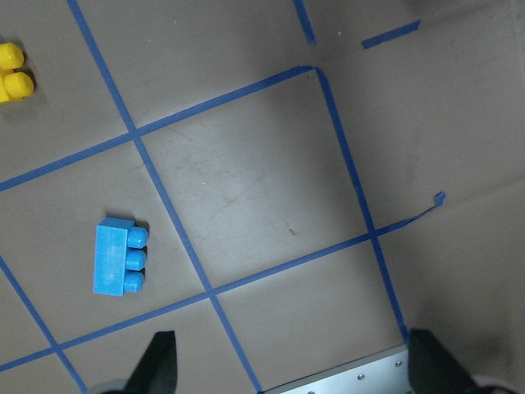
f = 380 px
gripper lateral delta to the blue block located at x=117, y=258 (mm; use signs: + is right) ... -185
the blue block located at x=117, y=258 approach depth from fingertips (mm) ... 282
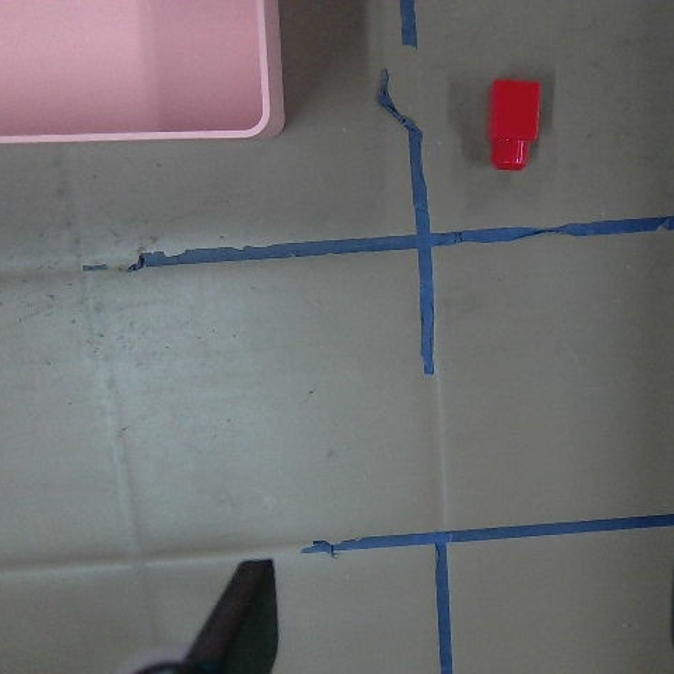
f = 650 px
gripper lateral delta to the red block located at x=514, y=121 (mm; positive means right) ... 48
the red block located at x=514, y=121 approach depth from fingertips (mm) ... 293
